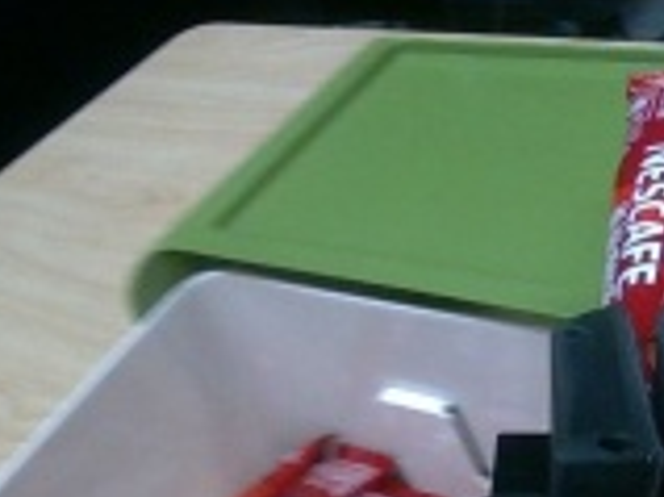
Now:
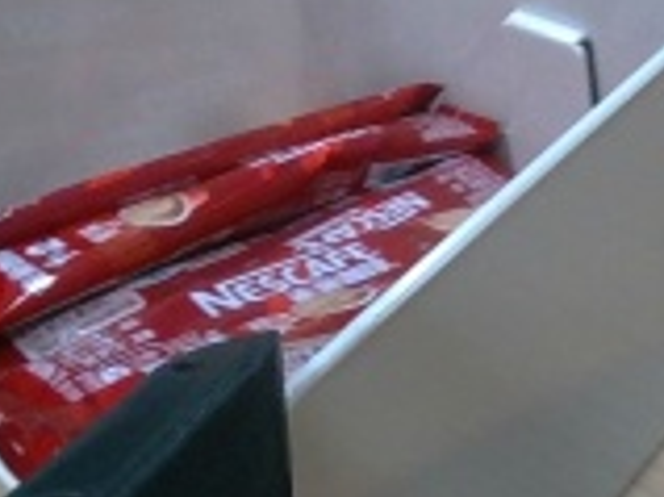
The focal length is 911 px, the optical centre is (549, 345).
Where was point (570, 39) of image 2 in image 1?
[436, 408]
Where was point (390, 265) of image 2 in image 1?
out of view
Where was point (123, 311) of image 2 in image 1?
out of view
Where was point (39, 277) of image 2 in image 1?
out of view
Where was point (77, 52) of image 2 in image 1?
out of view
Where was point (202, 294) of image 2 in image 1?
out of view
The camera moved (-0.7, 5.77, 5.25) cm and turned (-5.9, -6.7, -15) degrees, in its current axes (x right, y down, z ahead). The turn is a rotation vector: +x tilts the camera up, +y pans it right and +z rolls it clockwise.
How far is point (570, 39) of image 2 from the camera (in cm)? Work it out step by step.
Same point in image 1: (436, 408)
Lens distortion: small
Corrected for the turn = (436, 408) rotated by (5.9, 6.7, 15) degrees = (542, 298)
Parallax in y = 298 - 39 = 259 px
Pixels from centre = 298 - 345 = -47 px
Depth = (focal length * move down - pixels from centre * move ahead) / parallax = (911 * 5.77 - (-47) * 5.25) / 259 = (5256.47 - (-246.75)) / 259 = 5503.22 / 259 = 21.2 cm
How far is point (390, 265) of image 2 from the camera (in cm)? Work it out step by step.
Same point in image 1: out of view, so can't triangulate
Estimated depth: about 18.8 cm
